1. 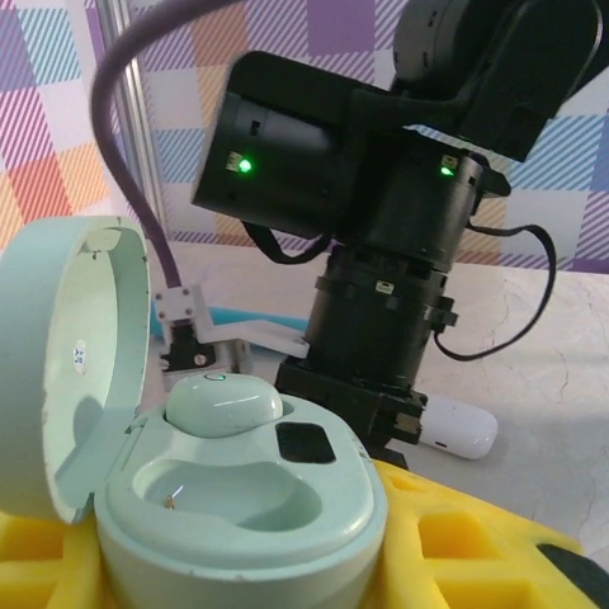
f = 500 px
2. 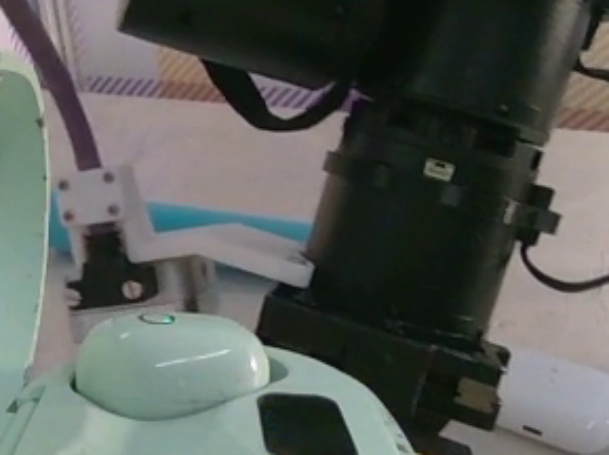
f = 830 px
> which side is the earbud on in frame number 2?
left
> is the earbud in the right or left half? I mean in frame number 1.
left
